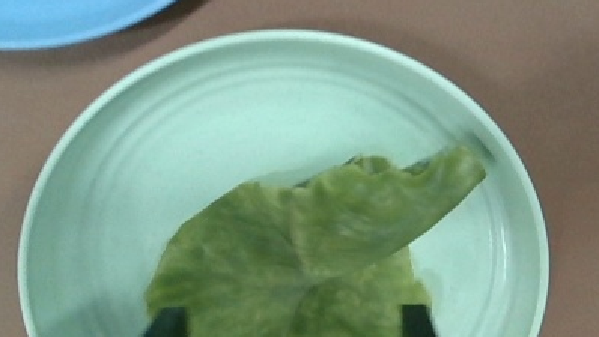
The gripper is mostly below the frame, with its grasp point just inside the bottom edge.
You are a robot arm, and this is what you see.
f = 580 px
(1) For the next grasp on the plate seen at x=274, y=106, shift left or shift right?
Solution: Left.
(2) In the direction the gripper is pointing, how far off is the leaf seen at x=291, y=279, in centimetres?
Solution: Roughly 5.1 cm.
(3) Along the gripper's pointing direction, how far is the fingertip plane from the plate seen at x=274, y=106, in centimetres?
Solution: Roughly 5.8 cm.
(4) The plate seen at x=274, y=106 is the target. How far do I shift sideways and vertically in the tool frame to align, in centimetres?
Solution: Left 1.0 cm / up 5.7 cm.
